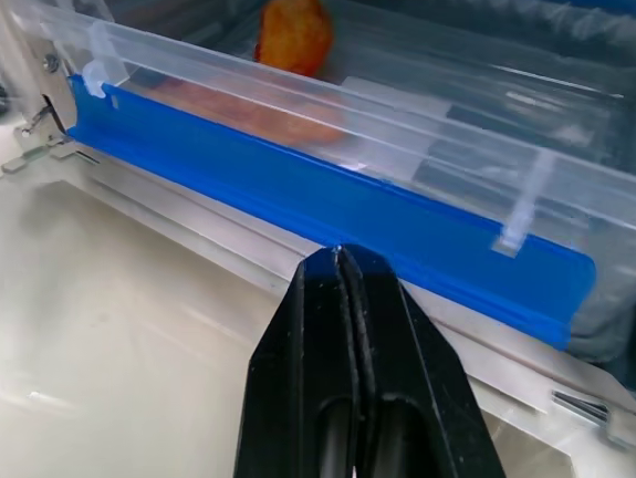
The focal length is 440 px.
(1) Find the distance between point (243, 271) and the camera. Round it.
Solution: About 0.17 metres.
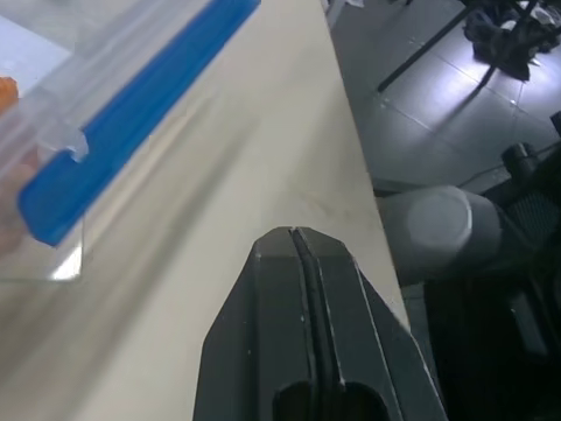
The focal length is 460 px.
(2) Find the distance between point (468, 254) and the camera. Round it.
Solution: About 0.47 metres.
